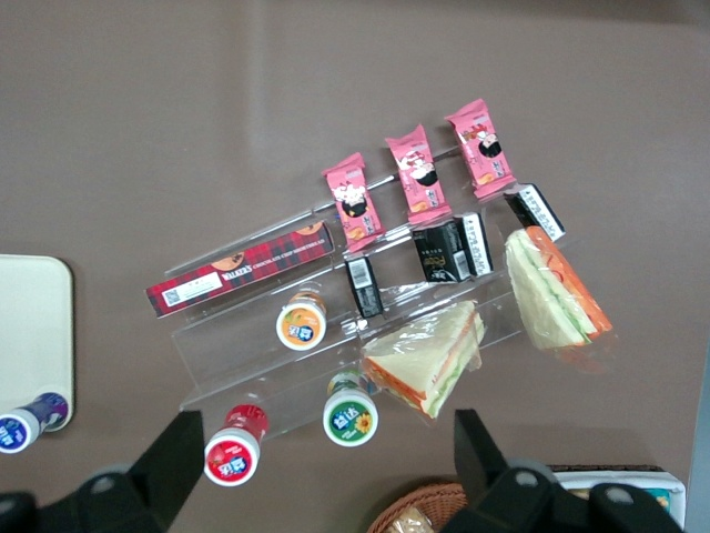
Give the depth of the cream-beige tray at [33, 322] relative to the camera.
[A] 112 cm
[B] 63 cm
B
What's the 3D distance pixel [645, 74] to the cream-beige tray at [33, 322]?
[A] 98 cm
[B] 415 cm
[C] 159 cm
[D] 257 cm
A
please estimate depth for pixel [645, 74]
[A] 63 cm
[B] 35 cm
A
need distance pixel [107, 131] to pixel [169, 391]
[A] 72 cm
[B] 40 cm
B
